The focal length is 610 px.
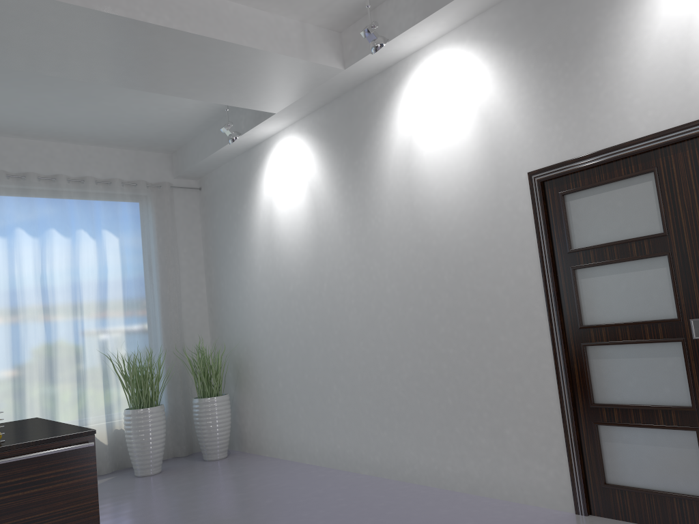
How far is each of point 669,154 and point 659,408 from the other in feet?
4.37

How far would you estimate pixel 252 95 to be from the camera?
4.99 m

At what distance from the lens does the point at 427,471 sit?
4.48 meters

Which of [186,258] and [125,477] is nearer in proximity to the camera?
[125,477]

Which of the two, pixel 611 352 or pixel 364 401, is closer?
pixel 611 352

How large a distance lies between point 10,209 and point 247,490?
3650 millimetres

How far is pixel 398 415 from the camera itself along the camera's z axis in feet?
15.4

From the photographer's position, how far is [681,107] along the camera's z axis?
10.1 feet

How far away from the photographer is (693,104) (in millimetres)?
3026

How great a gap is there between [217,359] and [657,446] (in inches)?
181

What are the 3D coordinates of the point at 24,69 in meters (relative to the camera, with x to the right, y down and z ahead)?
(-2.23, -1.32, 4.15)

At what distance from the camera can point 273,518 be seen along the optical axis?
4.08 m

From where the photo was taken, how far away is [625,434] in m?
3.36

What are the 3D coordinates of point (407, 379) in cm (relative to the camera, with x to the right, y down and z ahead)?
(44, 90, 463)

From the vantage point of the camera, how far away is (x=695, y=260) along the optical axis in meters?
3.05

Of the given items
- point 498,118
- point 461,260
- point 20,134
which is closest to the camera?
point 498,118

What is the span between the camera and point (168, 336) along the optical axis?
6818 millimetres

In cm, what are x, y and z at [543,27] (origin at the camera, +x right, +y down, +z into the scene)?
(118, -143, 368)

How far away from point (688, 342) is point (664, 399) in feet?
1.12

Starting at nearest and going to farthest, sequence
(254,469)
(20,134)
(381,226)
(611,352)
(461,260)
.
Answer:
(611,352) → (461,260) → (381,226) → (254,469) → (20,134)

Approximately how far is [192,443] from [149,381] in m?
1.12

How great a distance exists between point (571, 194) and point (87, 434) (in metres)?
2.95

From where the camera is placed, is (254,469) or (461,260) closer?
(461,260)
